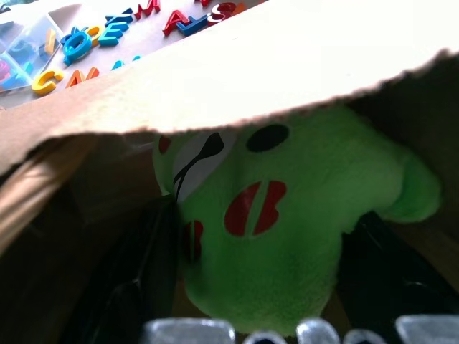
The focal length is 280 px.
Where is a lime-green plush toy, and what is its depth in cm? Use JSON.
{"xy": [270, 193], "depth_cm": 7.6}
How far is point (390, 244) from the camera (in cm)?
6.5
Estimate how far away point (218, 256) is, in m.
0.080
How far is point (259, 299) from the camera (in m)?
0.077
